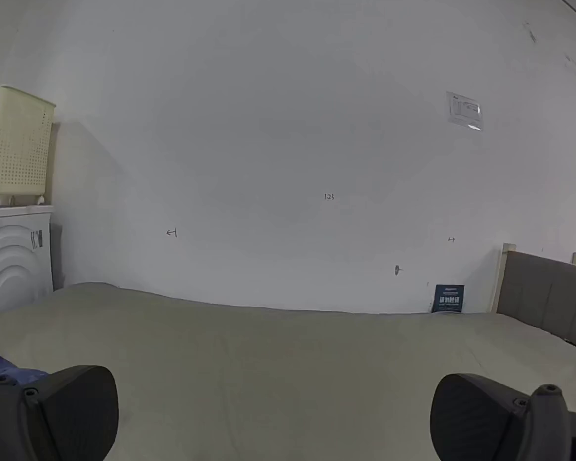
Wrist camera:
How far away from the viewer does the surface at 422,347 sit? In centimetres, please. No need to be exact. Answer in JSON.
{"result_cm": 77}
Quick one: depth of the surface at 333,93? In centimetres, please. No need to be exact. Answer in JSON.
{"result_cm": 109}
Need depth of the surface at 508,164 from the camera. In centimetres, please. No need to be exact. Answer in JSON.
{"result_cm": 116}
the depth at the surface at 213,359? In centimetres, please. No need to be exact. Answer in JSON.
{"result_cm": 64}
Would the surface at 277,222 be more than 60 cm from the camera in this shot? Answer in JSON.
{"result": true}
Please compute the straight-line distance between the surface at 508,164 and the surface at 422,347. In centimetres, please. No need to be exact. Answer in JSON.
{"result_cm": 109}
